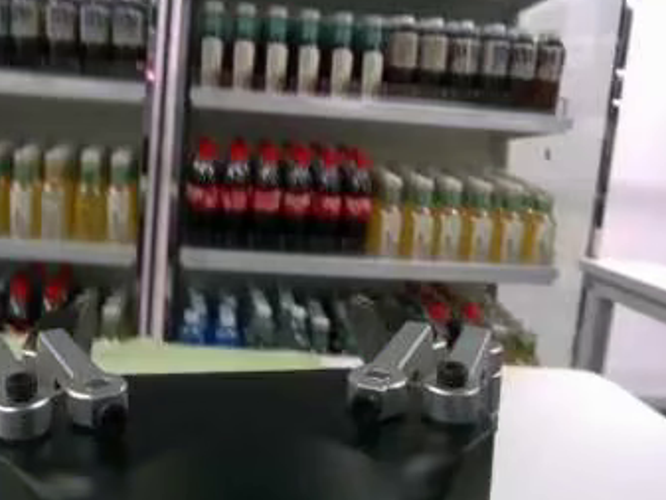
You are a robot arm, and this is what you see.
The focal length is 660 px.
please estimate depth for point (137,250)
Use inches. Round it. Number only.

52

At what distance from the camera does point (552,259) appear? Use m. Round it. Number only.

1.61

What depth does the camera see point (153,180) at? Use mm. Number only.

1307

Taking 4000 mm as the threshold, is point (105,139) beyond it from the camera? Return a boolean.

False

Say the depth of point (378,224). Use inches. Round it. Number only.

60

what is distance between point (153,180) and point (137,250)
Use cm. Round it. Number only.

15

